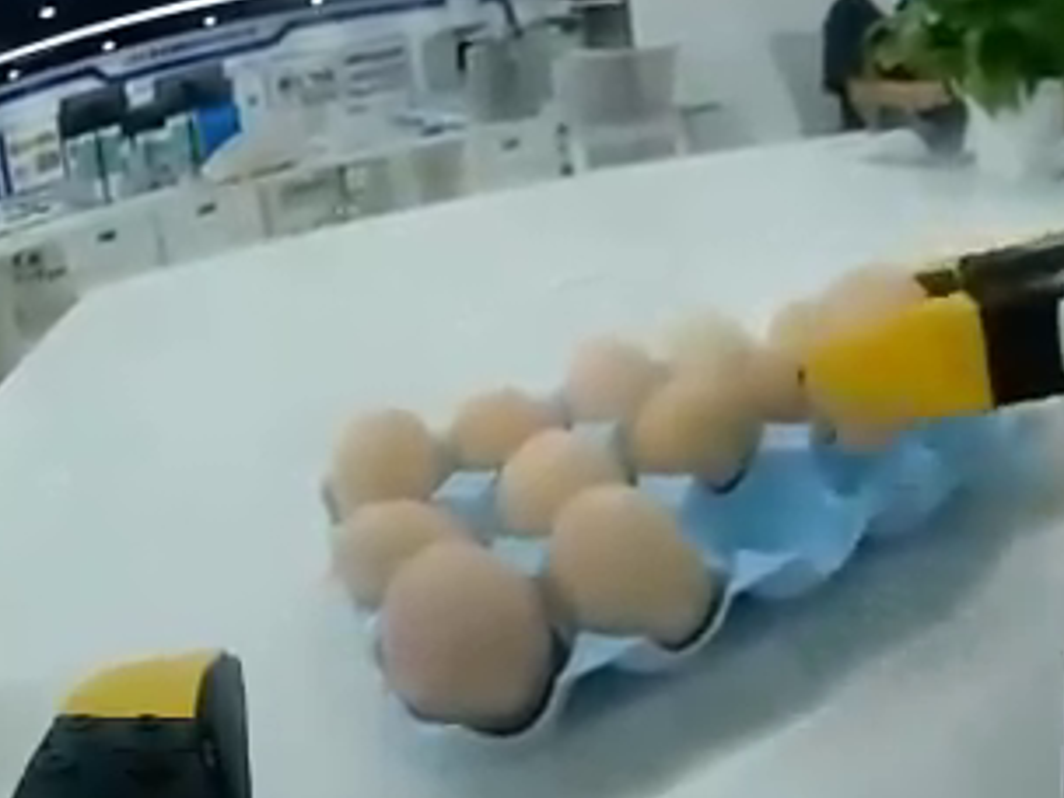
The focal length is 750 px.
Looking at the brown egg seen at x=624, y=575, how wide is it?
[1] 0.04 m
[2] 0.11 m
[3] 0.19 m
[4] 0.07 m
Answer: [1] 0.04 m
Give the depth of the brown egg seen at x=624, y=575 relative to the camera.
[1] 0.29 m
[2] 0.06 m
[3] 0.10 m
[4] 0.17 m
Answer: [4] 0.17 m
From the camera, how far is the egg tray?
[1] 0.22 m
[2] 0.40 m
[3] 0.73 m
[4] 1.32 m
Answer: [1] 0.22 m
